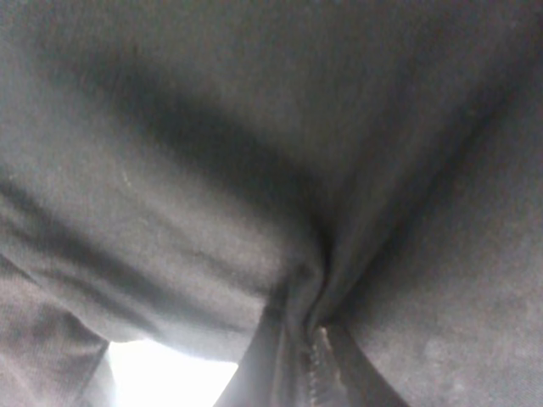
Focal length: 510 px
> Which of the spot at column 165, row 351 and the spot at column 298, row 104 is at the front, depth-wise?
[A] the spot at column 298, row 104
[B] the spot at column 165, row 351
[A]
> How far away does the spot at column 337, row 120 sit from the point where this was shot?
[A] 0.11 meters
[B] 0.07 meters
[A]
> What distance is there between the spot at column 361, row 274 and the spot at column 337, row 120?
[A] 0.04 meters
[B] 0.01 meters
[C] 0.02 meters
[A]
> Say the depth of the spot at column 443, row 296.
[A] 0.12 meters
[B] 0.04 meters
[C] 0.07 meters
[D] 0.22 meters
[A]
